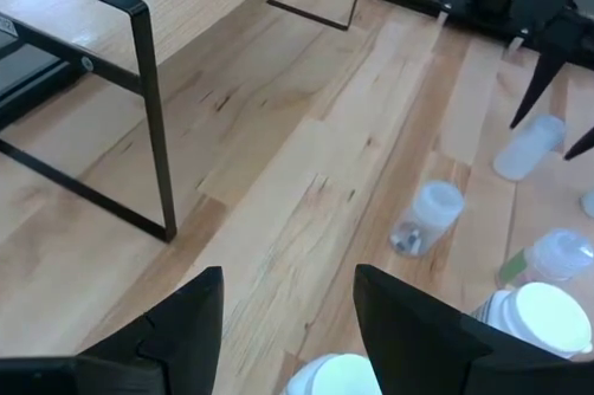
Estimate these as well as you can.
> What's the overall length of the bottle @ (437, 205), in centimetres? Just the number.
6.8
